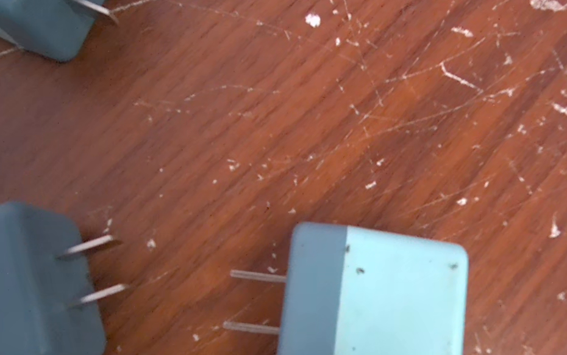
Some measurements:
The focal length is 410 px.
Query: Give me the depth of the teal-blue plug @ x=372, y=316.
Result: 9.1 centimetres.
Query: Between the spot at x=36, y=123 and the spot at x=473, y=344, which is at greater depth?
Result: The spot at x=36, y=123.
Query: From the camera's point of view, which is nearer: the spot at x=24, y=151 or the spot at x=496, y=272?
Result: The spot at x=496, y=272.
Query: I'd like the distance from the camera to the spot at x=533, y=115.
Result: 12.7 centimetres.
